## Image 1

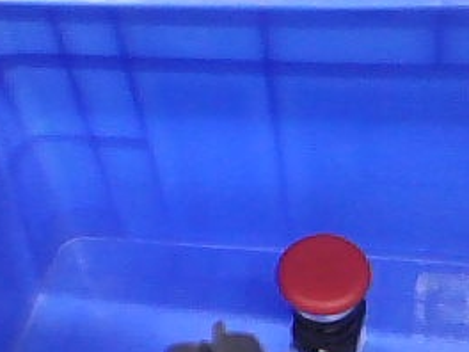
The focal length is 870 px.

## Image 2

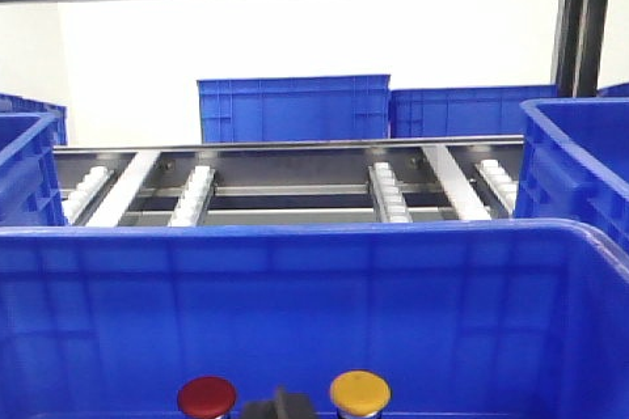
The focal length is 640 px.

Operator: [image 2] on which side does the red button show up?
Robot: Left
